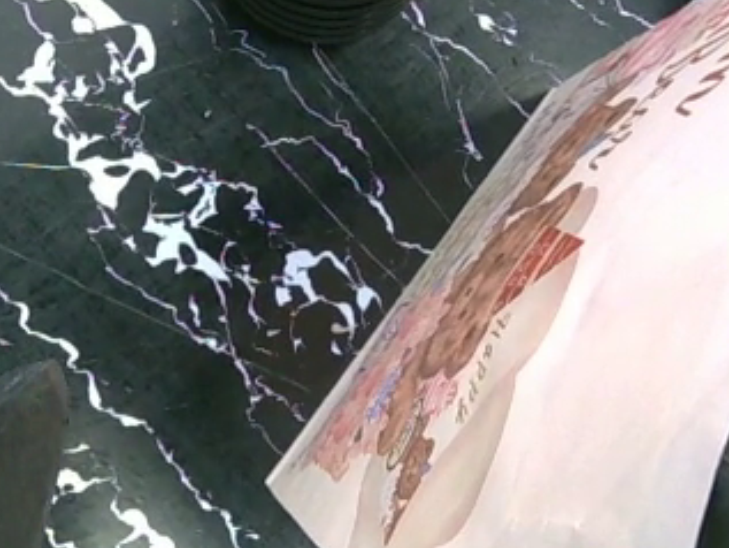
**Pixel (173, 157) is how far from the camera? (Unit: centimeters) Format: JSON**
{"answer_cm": 35.8}

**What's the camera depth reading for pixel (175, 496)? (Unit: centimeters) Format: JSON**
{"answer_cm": 35.1}

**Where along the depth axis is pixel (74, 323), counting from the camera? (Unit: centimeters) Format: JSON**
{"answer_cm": 34.6}

